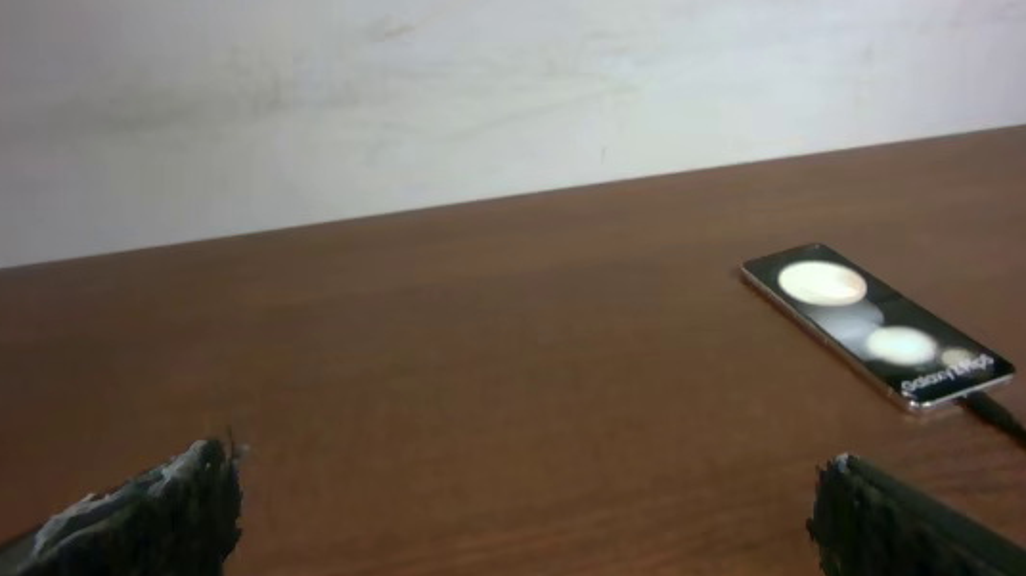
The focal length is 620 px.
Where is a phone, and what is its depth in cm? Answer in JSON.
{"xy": [902, 347], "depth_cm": 36.4}
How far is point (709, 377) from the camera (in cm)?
36.9
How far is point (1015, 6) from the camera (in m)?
0.597
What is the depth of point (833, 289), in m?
0.423
